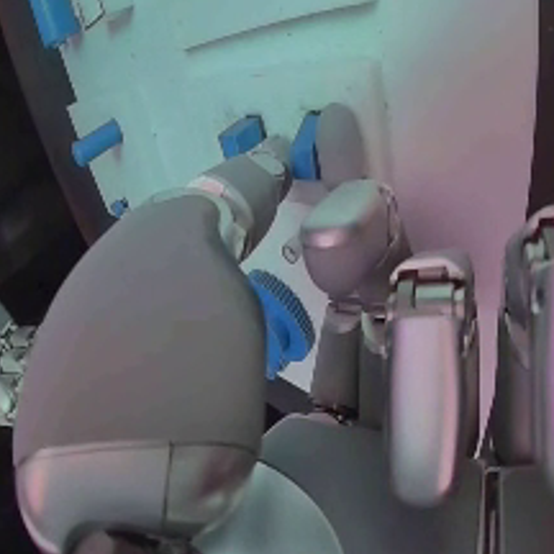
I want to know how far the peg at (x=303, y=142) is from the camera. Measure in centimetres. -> Depth: 11.9 cm.
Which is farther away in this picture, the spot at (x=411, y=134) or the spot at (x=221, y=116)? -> The spot at (x=221, y=116).
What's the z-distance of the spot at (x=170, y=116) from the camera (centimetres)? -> It's about 19.9 cm away.
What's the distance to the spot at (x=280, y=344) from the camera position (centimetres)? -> The spot at (x=280, y=344) sits about 22.7 cm away.
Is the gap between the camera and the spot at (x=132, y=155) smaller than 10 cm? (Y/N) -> N
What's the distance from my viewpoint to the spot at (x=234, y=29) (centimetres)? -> The depth is 12.8 cm.
